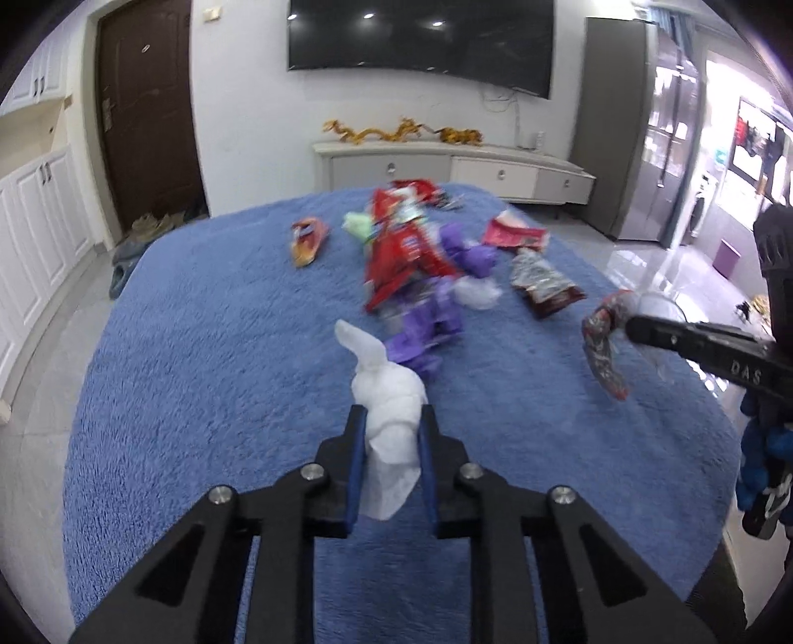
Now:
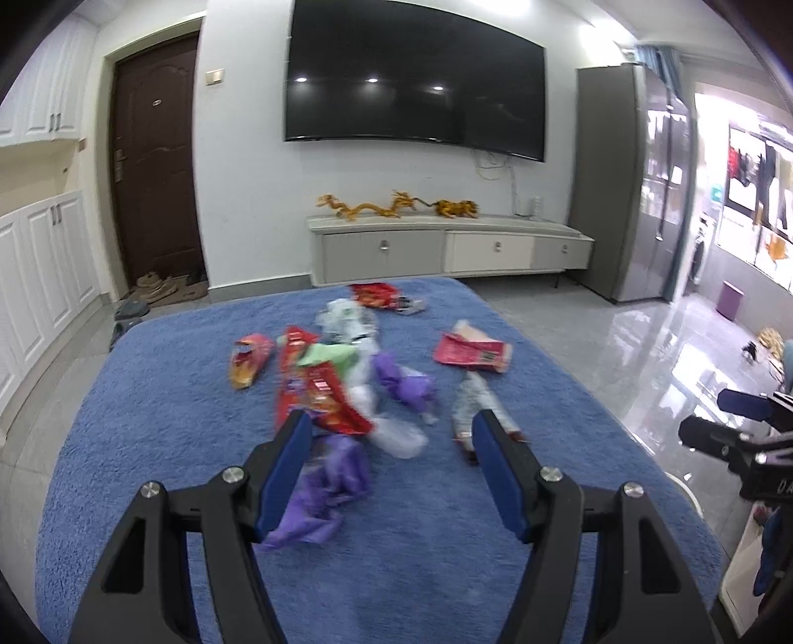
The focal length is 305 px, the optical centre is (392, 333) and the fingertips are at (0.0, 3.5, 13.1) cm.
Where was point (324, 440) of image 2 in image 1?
[425, 281]
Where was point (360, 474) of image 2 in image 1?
[458, 314]
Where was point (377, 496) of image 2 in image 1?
[467, 342]
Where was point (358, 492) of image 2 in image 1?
[456, 332]
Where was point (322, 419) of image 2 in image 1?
[420, 262]
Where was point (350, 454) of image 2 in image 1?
[450, 289]
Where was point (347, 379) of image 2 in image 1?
[429, 237]
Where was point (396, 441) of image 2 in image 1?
[475, 293]
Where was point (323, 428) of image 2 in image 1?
[422, 270]
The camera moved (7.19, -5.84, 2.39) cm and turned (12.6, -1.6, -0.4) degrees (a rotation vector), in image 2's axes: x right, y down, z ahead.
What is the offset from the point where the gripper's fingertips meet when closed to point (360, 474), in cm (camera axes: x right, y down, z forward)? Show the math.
In image 1: (458, 314)
Lens distortion: small
With the camera's turn undone = (458, 314) rotated by (-12.6, 1.6, 0.4) degrees = (468, 382)
Parallax in x = 468 - 360 = 108 px
Pixels from centre = 468 - 392 = 76 px
Depth = (focal length × move right - pixels from centre × move ahead) / parallax = (305 × 7.19 - 76 × 2.39) / 108 = (2192.95 - 181.64) / 108 = 2011.31 / 108 = 18.6 cm
Right of the camera ≈ -2.1 cm
Down from the camera ≈ 9.3 cm
Offset = (right, down, depth) - fingertips = (-2.1, 9.3, 18.6) - (0.0, 3.5, 13.1) = (-2.1, 5.8, 5.5) cm
Between the fingers? no
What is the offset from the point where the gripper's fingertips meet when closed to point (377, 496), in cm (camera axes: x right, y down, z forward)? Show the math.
In image 1: (467, 342)
Lens distortion: significant, but it mostly cancels in the depth
With the camera's turn undone = (467, 342) rotated by (-12.6, 1.6, 0.4) degrees = (478, 412)
Parallax in x = 478 - 377 = 101 px
Pixels from centre = 478 - 392 = 86 px
Depth = (focal length × move right - pixels from centre × move ahead) / parallax = (305 × 7.19 - 86 × 2.39) / 101 = (2192.95 - 205.54) / 101 = 1987.41 / 101 = 19.7 cm
Right of the camera ≈ -1.0 cm
Down from the camera ≈ 11.8 cm
Offset = (right, down, depth) - fingertips = (-1.0, 11.8, 19.7) - (0.0, 3.5, 13.1) = (-1.0, 8.3, 6.6) cm
Between the fingers? no
